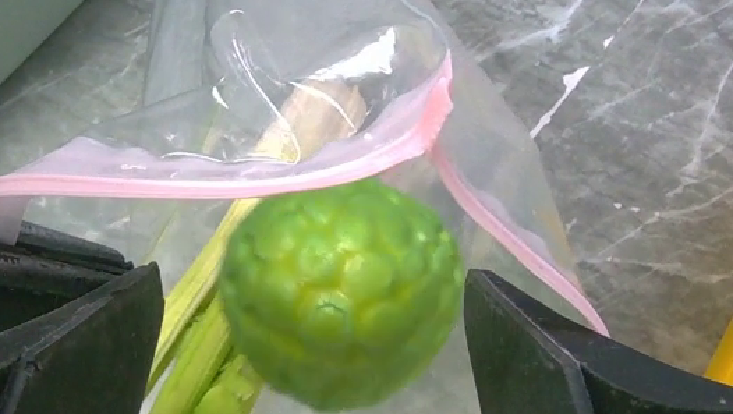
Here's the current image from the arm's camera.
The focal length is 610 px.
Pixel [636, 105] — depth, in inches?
16.1 inches
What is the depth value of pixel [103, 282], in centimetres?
13.7 centimetres
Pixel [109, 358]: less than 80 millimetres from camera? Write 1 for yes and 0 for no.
0
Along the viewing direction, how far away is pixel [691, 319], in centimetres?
37.1 centimetres
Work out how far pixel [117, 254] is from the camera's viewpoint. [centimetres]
14.5 centimetres
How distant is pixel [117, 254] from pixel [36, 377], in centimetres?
6.3 centimetres
